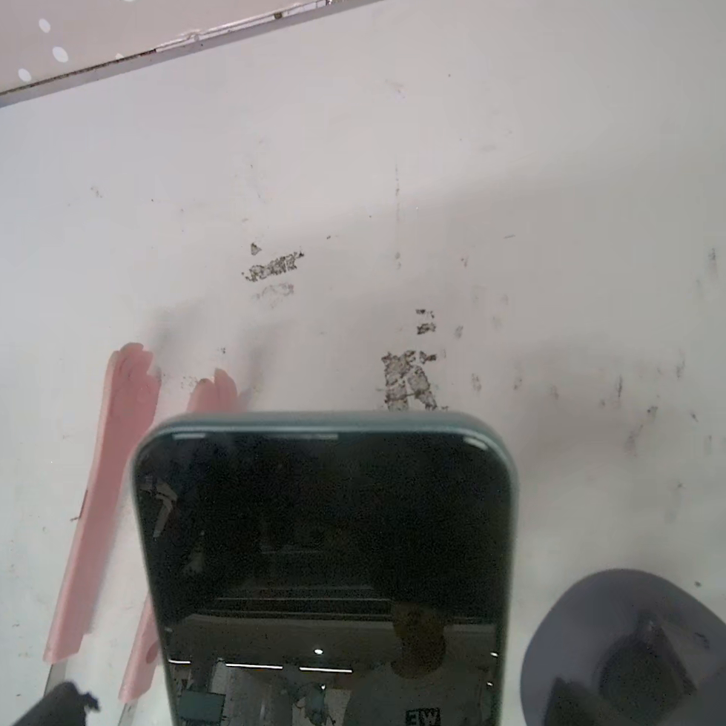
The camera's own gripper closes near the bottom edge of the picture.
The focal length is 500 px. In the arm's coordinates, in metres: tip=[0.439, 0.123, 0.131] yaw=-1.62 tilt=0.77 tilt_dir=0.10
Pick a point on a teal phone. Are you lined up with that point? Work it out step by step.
Teal phone: at (326, 529)
Where the gripper would land if lowered vertically: (322, 696)
Error right in the image ≈ 0.004 m
Error up in the image ≈ 0.029 m
Image right, in the arm's axes = (cos(yaw), sin(yaw)) = (cos(-1.62), sin(-1.62)) = (-0.049, -0.999)
Image up, in the arm's axes = (-sin(yaw), cos(yaw)) = (0.999, -0.049)
Move = error right × image right + error up × image up = 0.004 × (-0.049, -0.999) + 0.029 × (0.999, -0.049) = (0.029, -0.005) m
Target = tip + move = (0.439, 0.123) + (0.029, -0.005) = (0.468, 0.118) m
Distance to move = √(0.029² + (-0.005)²) = 0.029 m
Lined up (within 0.02 m)? 0.029 ≥ 0.02, so no
